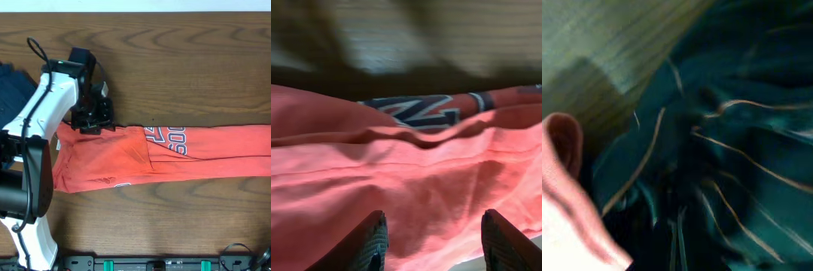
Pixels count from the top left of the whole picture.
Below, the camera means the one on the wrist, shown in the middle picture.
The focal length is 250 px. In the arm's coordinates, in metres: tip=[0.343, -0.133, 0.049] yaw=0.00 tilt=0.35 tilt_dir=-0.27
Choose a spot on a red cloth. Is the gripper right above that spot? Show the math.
Red cloth: at (418, 173)
Spot straight below the gripper: (409, 165)
Gap right in the picture ~ 0.005 m
Gap up in the picture ~ -0.007 m
Picture right, in the arm's axes = (cos(yaw), sin(yaw)) = (cos(0.00), sin(0.00)) = (1.000, 0.000)
Picture up, in the arm's axes = (-sin(yaw), cos(yaw)) = (0.000, 1.000)
Move = gap right * picture right + gap up * picture up = 0.005 * (1.000, 0.000) + (-0.007) * (0.000, 1.000) = (0.005, -0.007) m
New position = tip + move = (0.343, -0.133) + (0.005, -0.007) = (0.348, -0.140) m
Length of the move = sqrt(0.005**2 + (-0.007)**2) = 0.009 m
Lined up (within 0.02 m)? 0.009 < 0.02, so yes
